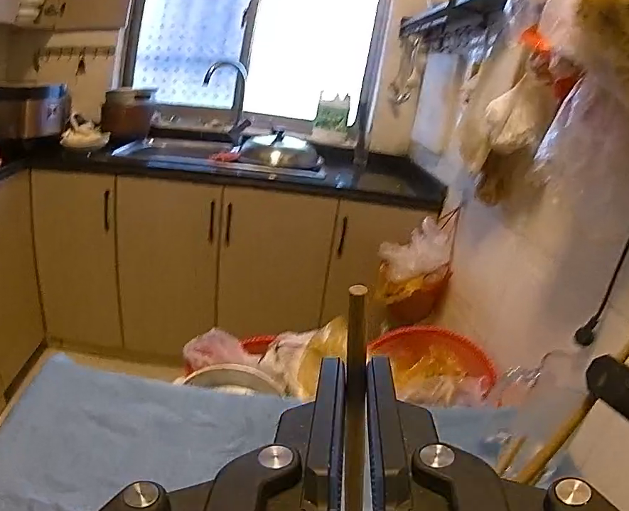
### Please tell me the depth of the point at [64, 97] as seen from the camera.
135.3 centimeters.

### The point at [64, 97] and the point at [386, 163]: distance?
134.5 centimeters.

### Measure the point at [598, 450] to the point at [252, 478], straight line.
71.2 centimeters.

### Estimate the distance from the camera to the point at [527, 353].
81.2 centimeters.

